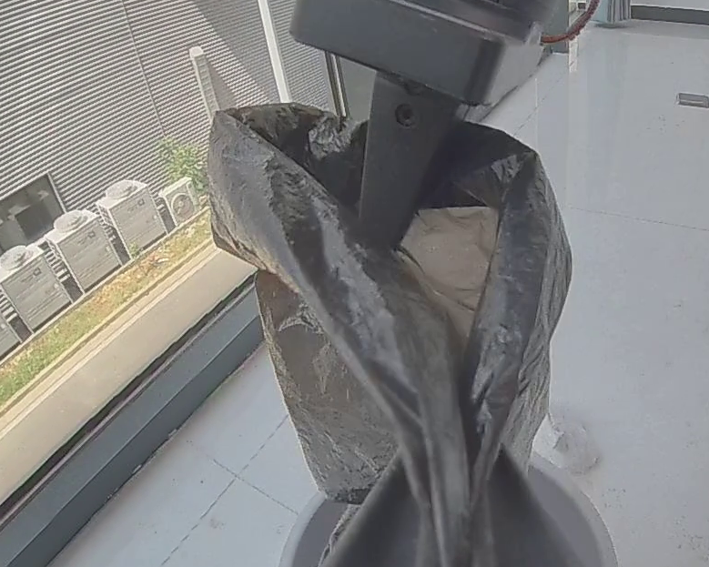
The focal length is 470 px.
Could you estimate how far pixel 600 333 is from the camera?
699 millimetres

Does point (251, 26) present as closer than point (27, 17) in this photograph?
No

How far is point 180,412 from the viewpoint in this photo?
0.73 meters

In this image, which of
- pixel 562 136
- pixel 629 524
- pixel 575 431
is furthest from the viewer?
pixel 562 136

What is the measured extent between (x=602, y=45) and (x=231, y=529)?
242.2 cm

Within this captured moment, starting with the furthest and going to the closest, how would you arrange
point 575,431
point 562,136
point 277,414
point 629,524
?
point 562,136
point 277,414
point 575,431
point 629,524

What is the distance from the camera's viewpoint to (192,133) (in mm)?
726

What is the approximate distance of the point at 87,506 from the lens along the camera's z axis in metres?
0.62

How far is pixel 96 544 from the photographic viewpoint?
596 mm

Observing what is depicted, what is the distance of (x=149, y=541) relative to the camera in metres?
0.59

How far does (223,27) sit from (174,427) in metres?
0.64

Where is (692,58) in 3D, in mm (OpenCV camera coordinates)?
(1530, -993, 1645)

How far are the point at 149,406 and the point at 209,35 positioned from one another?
58.1 cm

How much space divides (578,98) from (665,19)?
63.93 inches

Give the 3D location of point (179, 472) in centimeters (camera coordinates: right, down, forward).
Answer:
(-25.5, 27.5, 67.1)

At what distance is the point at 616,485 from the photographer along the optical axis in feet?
1.69

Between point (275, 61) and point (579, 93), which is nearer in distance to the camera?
point (275, 61)

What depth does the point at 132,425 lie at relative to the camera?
68.8cm

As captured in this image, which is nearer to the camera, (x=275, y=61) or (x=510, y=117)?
(x=275, y=61)

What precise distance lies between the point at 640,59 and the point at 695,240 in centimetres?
141.2

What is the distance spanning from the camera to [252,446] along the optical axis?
688mm

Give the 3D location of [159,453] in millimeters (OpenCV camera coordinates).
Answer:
(-295, 260, 701)

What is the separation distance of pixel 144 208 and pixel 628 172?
1073 mm
